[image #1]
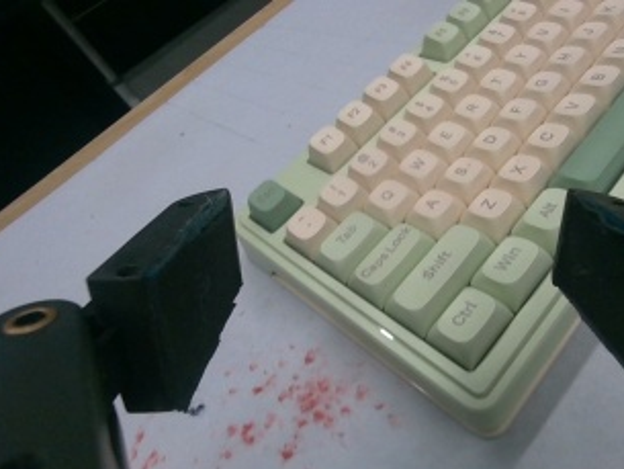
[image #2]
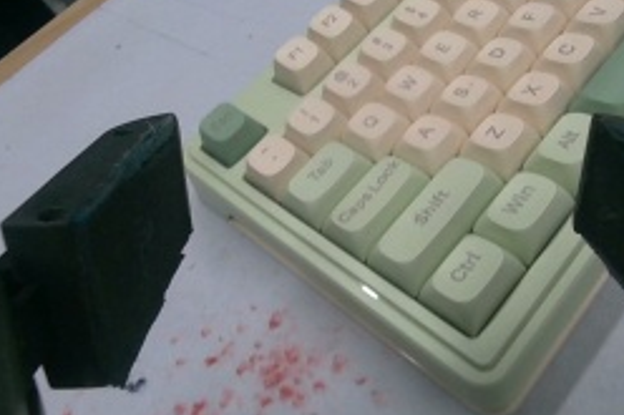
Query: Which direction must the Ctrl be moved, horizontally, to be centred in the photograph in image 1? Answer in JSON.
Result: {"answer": "left"}
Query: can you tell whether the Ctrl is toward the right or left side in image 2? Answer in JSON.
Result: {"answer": "right"}
